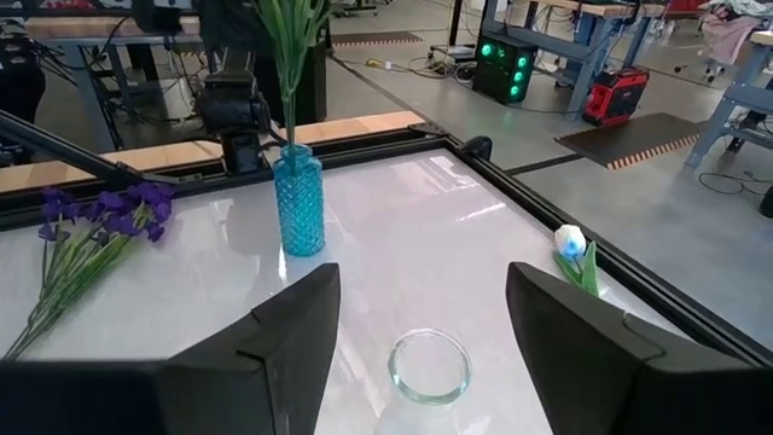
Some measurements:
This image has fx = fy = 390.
What's the left-right separation from the fingertips to the green leaf seen at (592, 272), in cm?
Answer: 23.2 centimetres right
Work out how far left or right the white tulip seen at (570, 239) is from the claw. Measure in cm.
Answer: 22.5 centimetres right
What is the lateral distance, with direction, from the gripper tips to the blue vase seen at (296, 183), in cm?
Answer: 11.0 centimetres left
From the camera, how far is the blue vase seen at (296, 183), in cm?
Answer: roughly 43.4 centimetres
